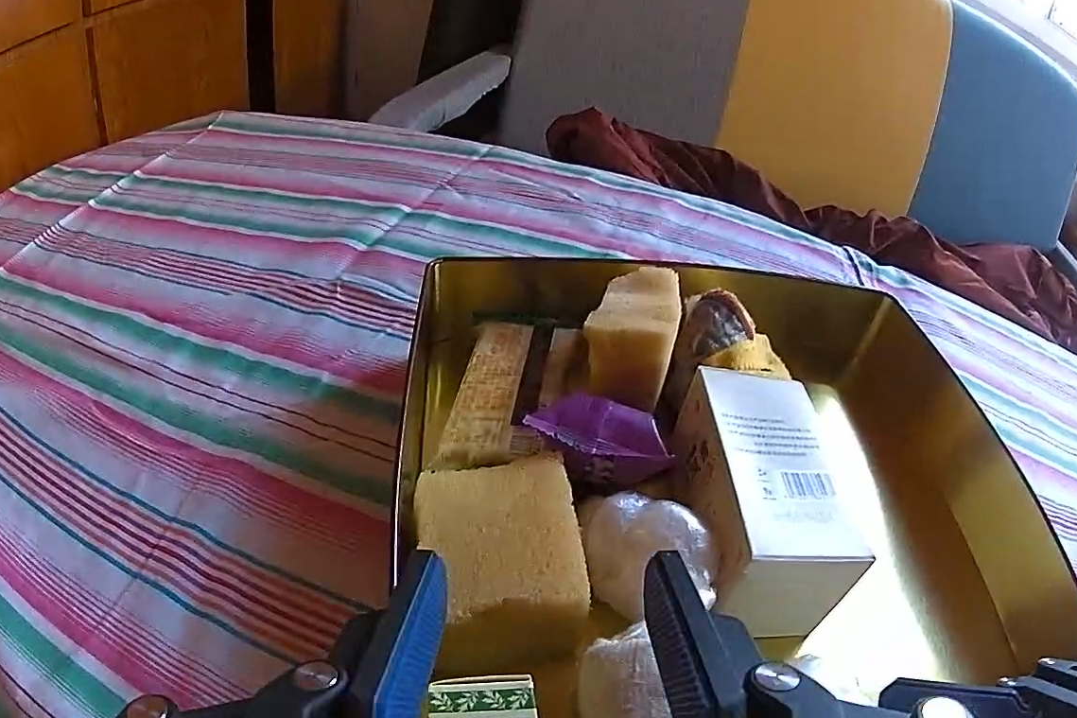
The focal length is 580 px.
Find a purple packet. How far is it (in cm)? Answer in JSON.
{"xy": [612, 443], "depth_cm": 21.7}
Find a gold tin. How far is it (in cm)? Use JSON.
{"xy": [969, 592], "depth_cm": 22.4}
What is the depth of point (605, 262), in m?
0.285
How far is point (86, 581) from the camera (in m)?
0.179
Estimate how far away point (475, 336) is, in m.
0.301
